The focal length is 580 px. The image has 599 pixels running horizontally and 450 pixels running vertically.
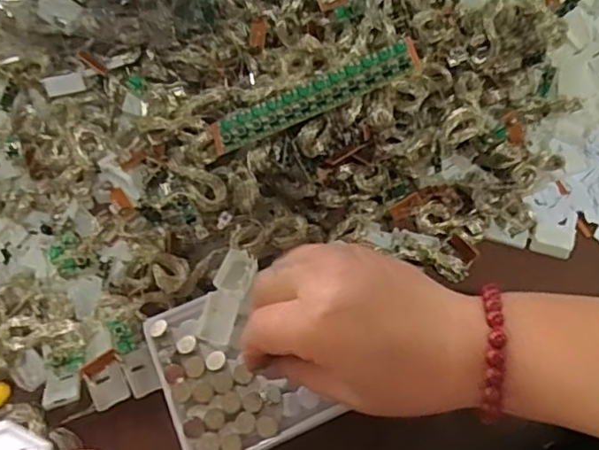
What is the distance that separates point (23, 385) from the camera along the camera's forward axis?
1.141 ft

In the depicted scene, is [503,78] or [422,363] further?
[503,78]

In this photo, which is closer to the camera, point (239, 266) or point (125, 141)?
point (239, 266)

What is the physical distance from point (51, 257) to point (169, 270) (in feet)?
0.24

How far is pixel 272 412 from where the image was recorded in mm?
315

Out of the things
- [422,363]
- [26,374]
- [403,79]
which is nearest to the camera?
[422,363]

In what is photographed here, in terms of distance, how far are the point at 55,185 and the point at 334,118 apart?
0.632 feet

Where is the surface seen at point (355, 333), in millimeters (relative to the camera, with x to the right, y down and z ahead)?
(24, 47, 250)

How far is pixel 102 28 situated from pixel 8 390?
0.25 metres

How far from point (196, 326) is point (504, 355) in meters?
0.18

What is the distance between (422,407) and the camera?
256mm

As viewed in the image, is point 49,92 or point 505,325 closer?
point 505,325

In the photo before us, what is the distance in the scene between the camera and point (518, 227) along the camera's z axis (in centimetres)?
38.4

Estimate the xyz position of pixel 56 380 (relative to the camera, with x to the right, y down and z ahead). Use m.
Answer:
(-0.139, 0.089, 0.343)

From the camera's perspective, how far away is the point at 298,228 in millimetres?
365

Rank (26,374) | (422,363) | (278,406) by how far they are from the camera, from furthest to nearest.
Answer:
(26,374)
(278,406)
(422,363)

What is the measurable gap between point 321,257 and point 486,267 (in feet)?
0.50

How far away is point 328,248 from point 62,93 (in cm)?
24.1

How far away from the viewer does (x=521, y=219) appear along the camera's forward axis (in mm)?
386

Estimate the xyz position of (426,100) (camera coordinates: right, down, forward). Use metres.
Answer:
(0.088, -0.086, 0.398)

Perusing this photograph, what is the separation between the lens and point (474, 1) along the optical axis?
0.44 meters

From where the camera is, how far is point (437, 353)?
0.25 m

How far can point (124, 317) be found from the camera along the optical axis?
356mm
